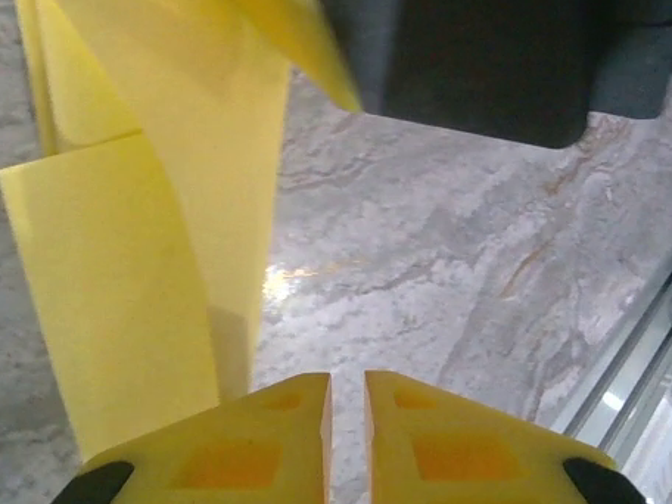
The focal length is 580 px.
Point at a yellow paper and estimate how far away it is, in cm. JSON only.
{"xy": [112, 273], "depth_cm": 9.2}
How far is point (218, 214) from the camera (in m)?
0.104
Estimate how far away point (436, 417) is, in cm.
7.3
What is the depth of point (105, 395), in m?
0.094
